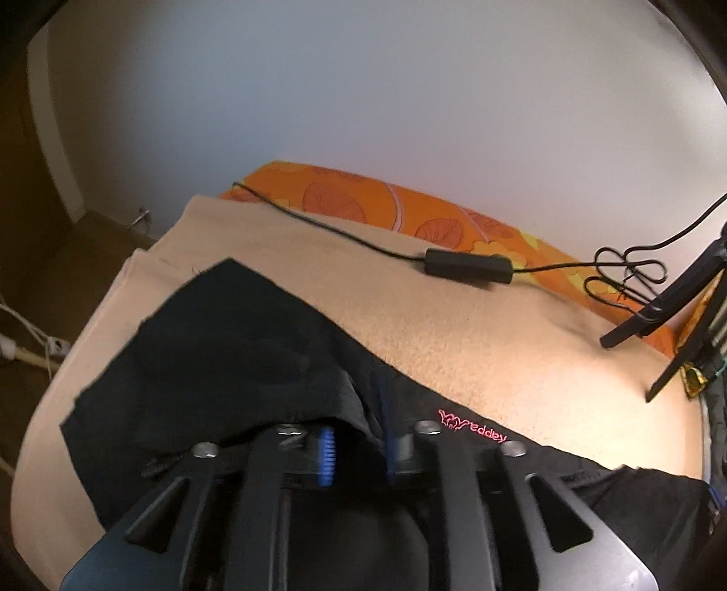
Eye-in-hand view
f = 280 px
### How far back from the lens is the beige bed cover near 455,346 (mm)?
It's roughly 174mm from the lens.

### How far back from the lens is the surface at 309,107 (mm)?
It's roughly 263mm from the lens.

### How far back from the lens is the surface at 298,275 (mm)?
It's roughly 200mm from the lens.

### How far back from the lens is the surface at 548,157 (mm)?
It's roughly 198mm from the lens.

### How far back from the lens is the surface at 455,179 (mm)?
It's roughly 265mm from the lens.

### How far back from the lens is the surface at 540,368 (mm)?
It's roughly 166mm from the lens.

